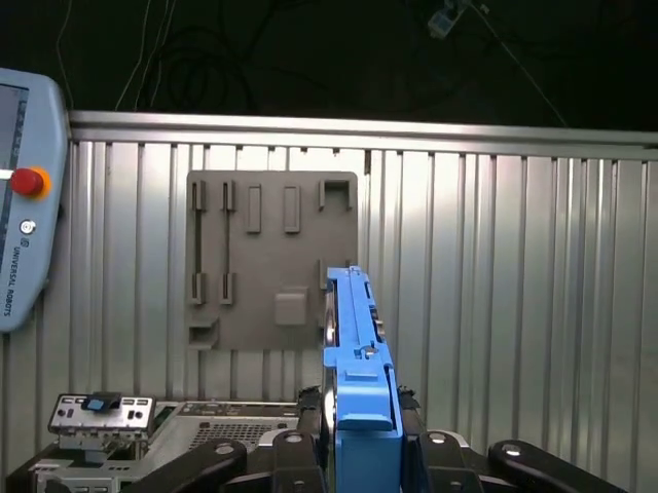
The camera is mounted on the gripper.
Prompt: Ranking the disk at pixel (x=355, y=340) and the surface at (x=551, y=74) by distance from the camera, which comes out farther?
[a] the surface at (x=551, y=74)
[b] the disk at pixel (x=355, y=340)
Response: a

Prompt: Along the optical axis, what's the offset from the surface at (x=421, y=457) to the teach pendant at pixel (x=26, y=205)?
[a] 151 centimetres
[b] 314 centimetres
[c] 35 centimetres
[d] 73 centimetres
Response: c

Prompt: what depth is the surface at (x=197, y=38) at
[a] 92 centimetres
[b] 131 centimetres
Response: b

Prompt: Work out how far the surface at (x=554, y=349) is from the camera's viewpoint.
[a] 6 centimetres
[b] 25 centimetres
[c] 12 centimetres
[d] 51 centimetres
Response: d

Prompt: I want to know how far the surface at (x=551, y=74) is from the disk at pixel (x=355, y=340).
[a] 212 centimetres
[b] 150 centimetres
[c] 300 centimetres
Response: b

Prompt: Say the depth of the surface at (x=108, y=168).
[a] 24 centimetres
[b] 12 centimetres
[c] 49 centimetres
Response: c

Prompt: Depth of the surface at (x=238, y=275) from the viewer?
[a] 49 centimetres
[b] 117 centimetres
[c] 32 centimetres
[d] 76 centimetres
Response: a

